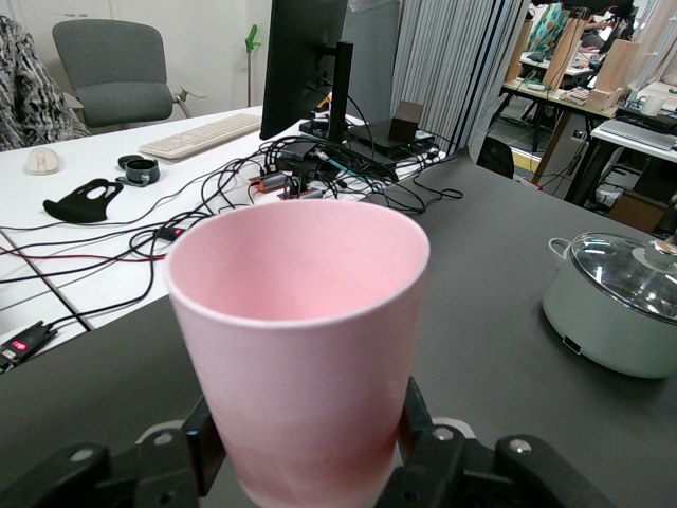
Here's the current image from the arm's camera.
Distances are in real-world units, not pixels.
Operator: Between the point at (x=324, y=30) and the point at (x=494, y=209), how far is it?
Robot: 624 mm
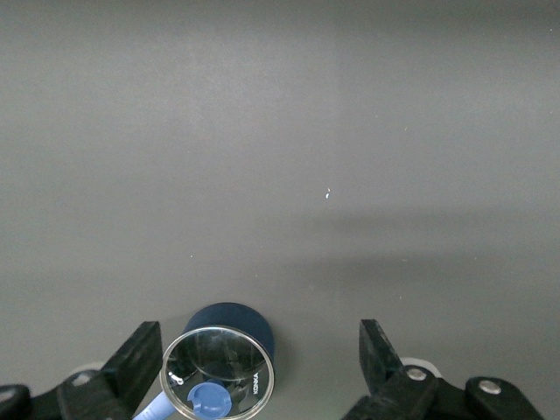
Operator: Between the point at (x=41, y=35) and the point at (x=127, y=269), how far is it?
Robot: 370 mm
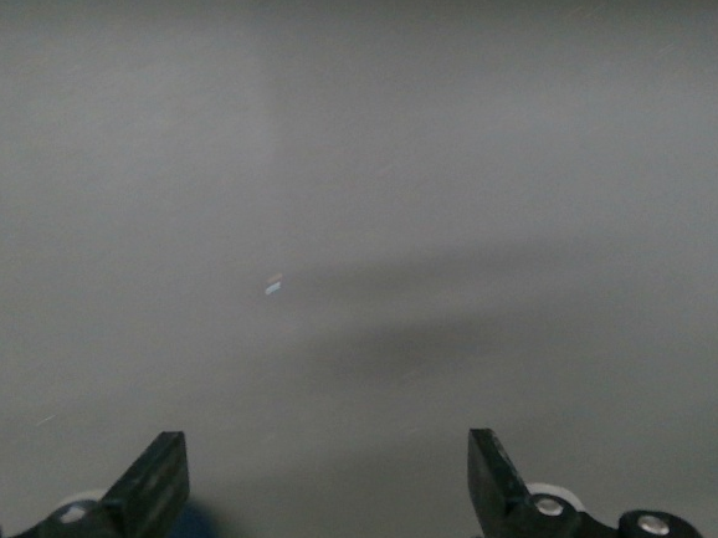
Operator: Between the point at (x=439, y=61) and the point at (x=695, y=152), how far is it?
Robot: 292 mm
